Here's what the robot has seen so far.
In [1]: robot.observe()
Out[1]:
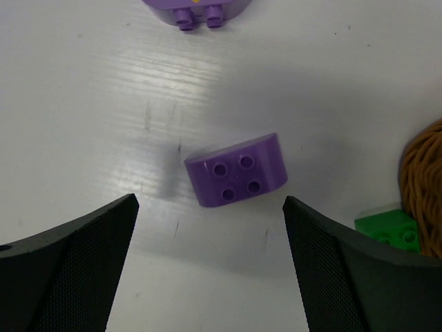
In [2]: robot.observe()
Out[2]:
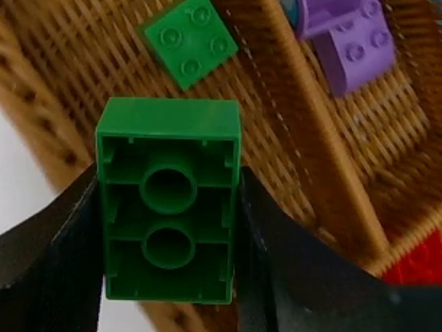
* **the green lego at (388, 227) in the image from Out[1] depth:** 16.8 cm
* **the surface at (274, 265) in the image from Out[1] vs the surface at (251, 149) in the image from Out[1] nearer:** The surface at (251, 149) in the image from Out[1]
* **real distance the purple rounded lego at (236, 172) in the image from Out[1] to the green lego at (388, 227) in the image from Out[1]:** 10.2 cm
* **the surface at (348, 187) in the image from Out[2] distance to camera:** 25.5 cm
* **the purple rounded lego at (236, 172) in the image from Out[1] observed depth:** 16.0 cm
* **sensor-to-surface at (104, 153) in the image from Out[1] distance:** 17.9 cm
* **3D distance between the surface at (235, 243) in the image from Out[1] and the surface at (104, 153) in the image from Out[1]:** 10.9 cm
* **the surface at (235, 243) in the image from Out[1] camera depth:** 19.3 cm
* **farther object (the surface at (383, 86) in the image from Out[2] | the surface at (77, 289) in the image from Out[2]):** The surface at (383, 86) in the image from Out[2]
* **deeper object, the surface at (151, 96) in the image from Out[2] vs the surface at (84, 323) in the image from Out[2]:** The surface at (151, 96) in the image from Out[2]
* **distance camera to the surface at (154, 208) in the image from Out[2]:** 12.5 cm
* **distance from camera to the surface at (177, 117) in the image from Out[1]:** 17.2 cm
